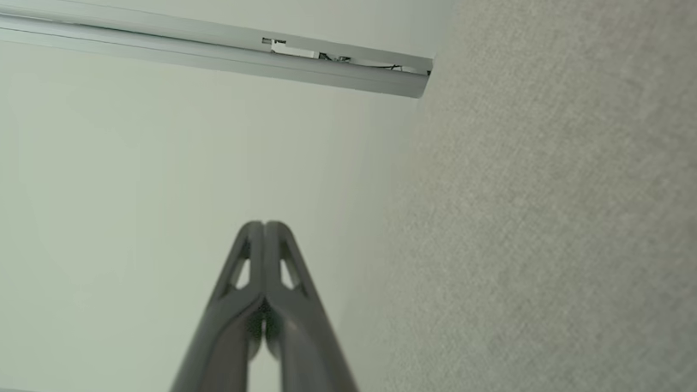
Tell me the distance between the camera and pixel 111,81.
Options: 96.7cm | 63.7cm
Answer:
63.7cm
So how far away from us is pixel 678,225 in this picture?
Options: 15.2cm | 10.1cm
Answer:
15.2cm
What distance separates pixel 75,85 from the camera?
Options: 31.2cm | 63.2cm | 44.5cm | 22.0cm
Answer:
63.2cm
How far from the camera would you say pixel 131,268 is?
Options: 165.9cm | 329.8cm | 83.4cm | 42.0cm
Answer:
83.4cm
I want to know how far pixel 678,225 is from pixel 111,81.
Options: 43.6cm | 71.9cm
Answer:
71.9cm
Checking: how far is pixel 347,244 from my camera right now?
Options: 175.2cm | 85.5cm
Answer:
85.5cm
